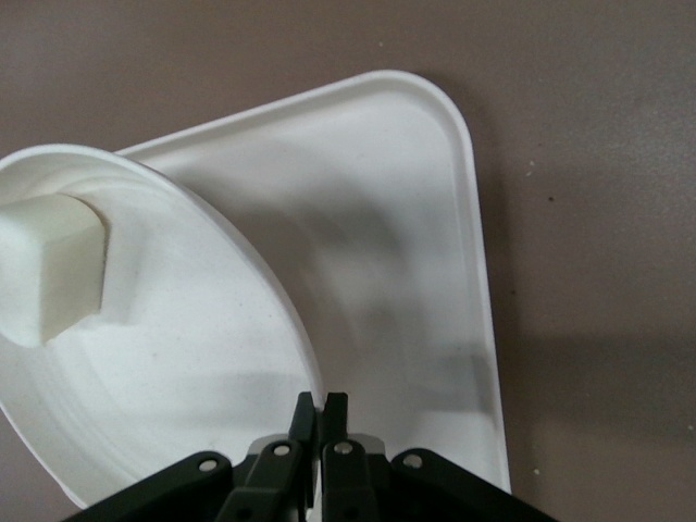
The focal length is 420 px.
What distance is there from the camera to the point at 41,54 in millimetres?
246

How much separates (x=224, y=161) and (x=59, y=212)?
0.074m

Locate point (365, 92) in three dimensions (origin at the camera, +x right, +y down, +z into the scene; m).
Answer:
(0.006, -0.066, 0.164)

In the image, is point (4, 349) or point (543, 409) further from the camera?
point (4, 349)

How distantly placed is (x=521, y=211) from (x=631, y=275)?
42 mm

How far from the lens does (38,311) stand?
183 mm

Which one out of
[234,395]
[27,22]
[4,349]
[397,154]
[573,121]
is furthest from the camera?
[27,22]

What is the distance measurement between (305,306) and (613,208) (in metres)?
0.128

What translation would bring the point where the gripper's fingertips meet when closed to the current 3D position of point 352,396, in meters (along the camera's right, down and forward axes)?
(0.012, 0.001, 0.028)

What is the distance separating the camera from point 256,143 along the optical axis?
0.624 ft

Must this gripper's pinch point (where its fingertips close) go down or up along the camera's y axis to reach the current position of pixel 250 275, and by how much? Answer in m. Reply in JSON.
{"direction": "up", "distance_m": 0.054}

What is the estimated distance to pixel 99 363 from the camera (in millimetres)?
234

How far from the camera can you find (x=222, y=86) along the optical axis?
0.197 meters

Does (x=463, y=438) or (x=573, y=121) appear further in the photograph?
(x=463, y=438)

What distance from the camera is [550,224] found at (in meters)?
0.149

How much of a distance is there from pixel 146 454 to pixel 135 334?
7.2cm

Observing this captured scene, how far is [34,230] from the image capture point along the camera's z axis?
0.169 meters

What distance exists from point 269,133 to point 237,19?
54mm

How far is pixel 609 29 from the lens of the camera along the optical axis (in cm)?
13.3

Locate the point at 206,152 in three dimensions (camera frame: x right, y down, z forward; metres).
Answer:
(-0.070, -0.053, 0.203)

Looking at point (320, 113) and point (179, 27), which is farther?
point (179, 27)

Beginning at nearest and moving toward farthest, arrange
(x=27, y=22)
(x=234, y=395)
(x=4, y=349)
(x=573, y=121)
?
1. (x=573, y=121)
2. (x=234, y=395)
3. (x=4, y=349)
4. (x=27, y=22)

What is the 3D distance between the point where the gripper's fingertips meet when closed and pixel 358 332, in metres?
0.039

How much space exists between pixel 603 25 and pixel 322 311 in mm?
147

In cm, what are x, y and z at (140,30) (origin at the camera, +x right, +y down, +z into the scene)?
(-10.7, -11.8, 21.2)

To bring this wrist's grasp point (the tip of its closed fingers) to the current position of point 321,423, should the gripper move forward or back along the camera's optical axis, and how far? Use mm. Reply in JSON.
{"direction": "back", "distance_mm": 27}

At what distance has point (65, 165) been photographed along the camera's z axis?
17.6 cm
